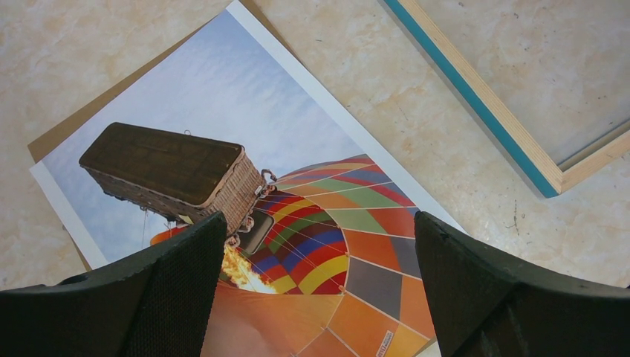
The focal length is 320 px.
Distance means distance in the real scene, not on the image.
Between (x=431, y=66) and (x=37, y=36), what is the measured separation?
473mm

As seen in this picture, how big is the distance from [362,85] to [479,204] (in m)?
0.16

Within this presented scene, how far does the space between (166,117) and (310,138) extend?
16.3cm

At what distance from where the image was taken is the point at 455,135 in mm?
314

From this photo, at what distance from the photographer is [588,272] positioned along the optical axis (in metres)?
0.28

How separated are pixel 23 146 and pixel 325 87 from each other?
0.35 metres

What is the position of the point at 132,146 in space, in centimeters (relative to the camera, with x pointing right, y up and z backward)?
(-20.3, 3.4, -34.5)

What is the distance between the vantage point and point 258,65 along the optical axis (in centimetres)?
34.9

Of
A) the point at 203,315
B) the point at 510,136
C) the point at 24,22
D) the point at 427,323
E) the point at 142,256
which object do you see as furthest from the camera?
the point at 24,22

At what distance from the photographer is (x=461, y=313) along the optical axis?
9.9 cm

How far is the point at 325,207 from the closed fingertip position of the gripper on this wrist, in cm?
16.0

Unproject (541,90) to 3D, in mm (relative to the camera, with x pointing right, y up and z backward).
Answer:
(219, 87, -314)

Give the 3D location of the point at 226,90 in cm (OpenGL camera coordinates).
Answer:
(-10.1, 9.5, -34.7)

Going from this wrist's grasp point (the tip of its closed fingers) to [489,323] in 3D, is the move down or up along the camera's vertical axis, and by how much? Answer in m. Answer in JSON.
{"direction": "down", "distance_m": 0.019}

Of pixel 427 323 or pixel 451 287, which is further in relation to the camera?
pixel 427 323

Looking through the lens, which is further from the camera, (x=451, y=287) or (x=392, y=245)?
(x=392, y=245)

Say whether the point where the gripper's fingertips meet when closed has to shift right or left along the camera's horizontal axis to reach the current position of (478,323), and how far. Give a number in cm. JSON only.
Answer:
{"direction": "right", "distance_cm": 4.4}

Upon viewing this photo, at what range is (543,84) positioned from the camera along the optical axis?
1.033 feet

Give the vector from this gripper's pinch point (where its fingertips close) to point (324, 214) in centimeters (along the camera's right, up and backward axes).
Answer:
(0.4, -1.5, -15.8)

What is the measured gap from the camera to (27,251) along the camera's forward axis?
0.34 meters

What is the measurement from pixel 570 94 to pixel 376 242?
0.24 meters

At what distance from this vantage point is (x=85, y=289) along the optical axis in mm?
62

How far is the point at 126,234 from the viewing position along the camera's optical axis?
326 millimetres

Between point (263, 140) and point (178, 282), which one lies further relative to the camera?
point (263, 140)

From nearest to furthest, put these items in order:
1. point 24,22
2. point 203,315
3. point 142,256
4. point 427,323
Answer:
point 142,256 → point 203,315 → point 427,323 → point 24,22

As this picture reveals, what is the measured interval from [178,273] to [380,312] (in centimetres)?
22.8

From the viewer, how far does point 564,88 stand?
1.022 feet
